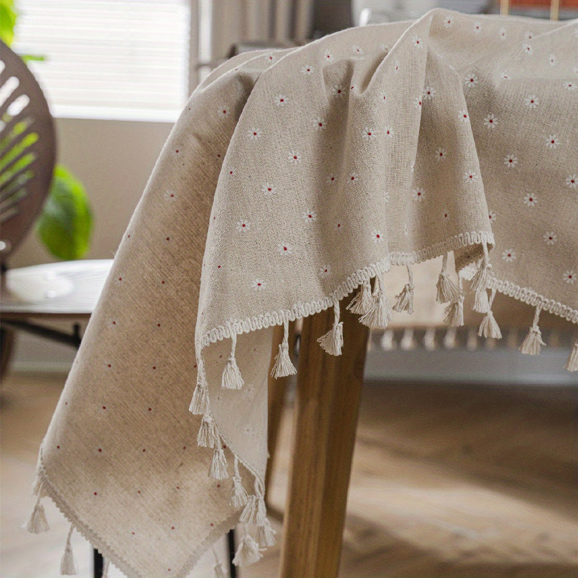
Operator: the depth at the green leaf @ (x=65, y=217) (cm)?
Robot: Relative to the camera, the green leaf @ (x=65, y=217) sits at a depth of 210.8 centimetres.
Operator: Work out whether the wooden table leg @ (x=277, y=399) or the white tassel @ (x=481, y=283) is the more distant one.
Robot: Between the wooden table leg @ (x=277, y=399) and the white tassel @ (x=481, y=283), the one lying at greater depth is the wooden table leg.
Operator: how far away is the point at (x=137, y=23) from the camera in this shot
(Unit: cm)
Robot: In camera coordinates, the point at (x=137, y=23) has a depth of 235.7 centimetres.
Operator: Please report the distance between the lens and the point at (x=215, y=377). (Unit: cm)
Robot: Along the camera's viewing axis, the point at (x=215, y=377) is 101.5 centimetres out.
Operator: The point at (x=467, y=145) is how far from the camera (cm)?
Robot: The distance between the lens and the point at (x=467, y=145) is 101.0 centimetres.
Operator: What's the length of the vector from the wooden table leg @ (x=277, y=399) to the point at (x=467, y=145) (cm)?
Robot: The wooden table leg @ (x=277, y=399) and the point at (x=467, y=145) sit about 55.2 centimetres from each other.
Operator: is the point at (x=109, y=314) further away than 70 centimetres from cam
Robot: yes
